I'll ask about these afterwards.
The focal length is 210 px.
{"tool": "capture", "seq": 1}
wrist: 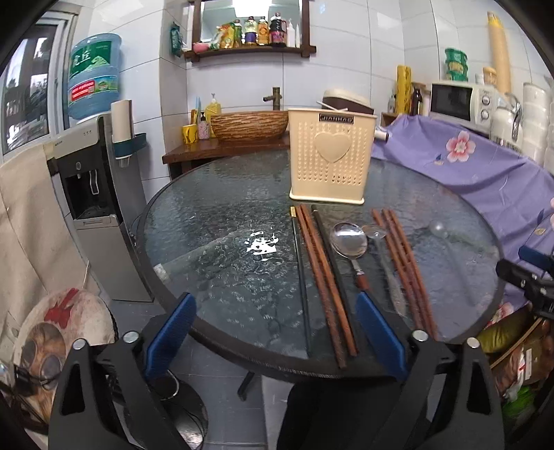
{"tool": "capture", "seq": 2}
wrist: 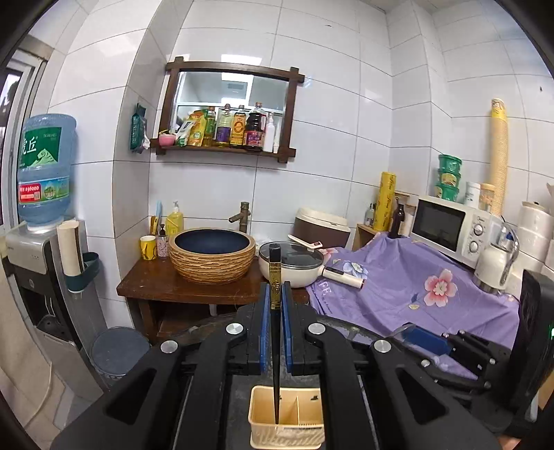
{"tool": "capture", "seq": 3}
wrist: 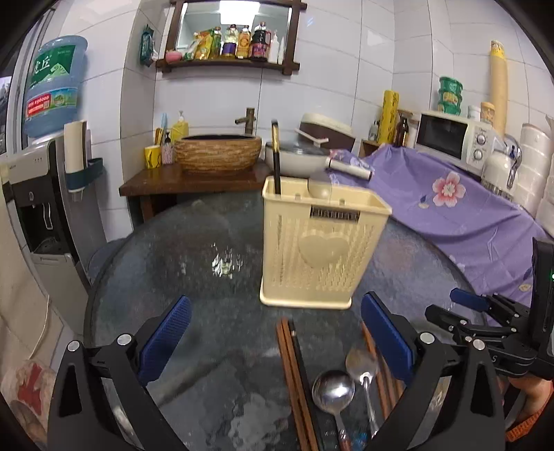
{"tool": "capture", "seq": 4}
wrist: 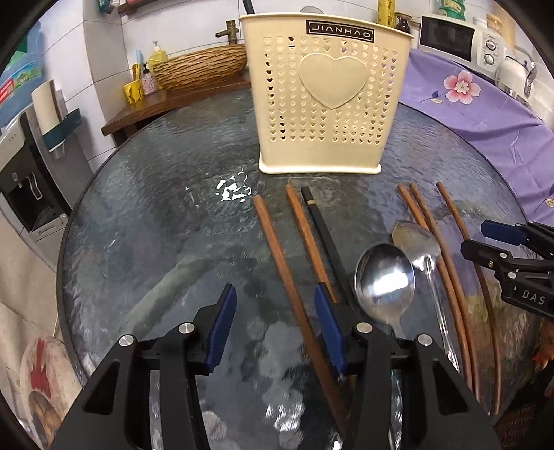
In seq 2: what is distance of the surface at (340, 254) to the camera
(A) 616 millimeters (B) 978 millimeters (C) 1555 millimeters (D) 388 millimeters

(B) 978 millimeters

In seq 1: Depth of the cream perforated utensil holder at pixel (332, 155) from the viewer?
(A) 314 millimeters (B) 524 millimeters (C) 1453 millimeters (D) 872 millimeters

(A) 314 millimeters

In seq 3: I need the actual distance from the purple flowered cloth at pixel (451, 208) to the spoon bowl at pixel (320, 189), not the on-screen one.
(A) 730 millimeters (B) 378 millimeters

(A) 730 millimeters

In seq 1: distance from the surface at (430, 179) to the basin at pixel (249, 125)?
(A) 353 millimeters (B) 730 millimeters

(B) 730 millimeters

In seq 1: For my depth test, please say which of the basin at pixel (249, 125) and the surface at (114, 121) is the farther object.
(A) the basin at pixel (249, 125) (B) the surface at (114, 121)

(A) the basin at pixel (249, 125)

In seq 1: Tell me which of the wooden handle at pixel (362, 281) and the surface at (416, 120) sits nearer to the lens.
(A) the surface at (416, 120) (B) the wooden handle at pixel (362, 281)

(B) the wooden handle at pixel (362, 281)

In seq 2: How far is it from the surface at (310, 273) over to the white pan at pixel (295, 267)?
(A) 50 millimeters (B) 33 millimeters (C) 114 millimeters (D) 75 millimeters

(D) 75 millimeters

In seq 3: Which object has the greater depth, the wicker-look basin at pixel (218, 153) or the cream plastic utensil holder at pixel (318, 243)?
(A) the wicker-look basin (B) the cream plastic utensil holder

(A) the wicker-look basin

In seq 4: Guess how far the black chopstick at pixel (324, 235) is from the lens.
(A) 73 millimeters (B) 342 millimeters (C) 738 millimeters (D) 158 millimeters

(D) 158 millimeters

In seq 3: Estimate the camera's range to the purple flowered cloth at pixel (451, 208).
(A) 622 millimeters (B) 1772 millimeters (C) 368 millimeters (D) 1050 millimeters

(A) 622 millimeters

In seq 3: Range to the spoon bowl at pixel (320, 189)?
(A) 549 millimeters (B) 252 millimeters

(B) 252 millimeters

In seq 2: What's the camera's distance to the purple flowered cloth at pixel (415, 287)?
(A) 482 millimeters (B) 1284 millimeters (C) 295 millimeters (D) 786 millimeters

(D) 786 millimeters

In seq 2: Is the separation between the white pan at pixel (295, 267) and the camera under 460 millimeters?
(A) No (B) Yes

(A) No

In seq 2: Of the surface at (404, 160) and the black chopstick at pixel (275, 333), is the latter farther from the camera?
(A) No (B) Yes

(A) No

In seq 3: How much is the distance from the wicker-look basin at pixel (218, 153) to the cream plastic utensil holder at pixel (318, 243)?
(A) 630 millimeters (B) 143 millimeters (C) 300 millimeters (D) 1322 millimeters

(A) 630 millimeters

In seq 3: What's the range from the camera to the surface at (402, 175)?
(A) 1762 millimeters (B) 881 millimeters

(B) 881 millimeters

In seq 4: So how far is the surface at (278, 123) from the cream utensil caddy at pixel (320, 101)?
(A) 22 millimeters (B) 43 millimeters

(B) 43 millimeters

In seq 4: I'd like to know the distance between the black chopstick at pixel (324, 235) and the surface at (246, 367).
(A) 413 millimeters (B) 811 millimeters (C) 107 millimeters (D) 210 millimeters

(C) 107 millimeters

